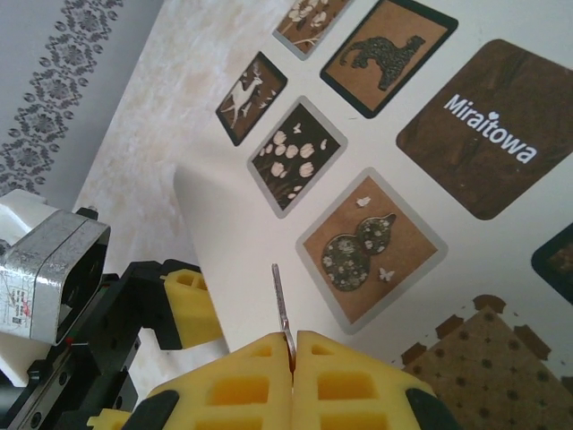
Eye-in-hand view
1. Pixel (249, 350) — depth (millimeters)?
around 79 mm
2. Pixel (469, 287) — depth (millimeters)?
around 81 mm
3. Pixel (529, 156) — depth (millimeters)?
around 81 mm
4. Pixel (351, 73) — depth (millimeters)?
around 130 mm
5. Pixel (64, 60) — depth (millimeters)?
around 553 mm
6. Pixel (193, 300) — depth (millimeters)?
around 218 mm
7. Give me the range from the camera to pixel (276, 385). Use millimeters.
around 65 mm
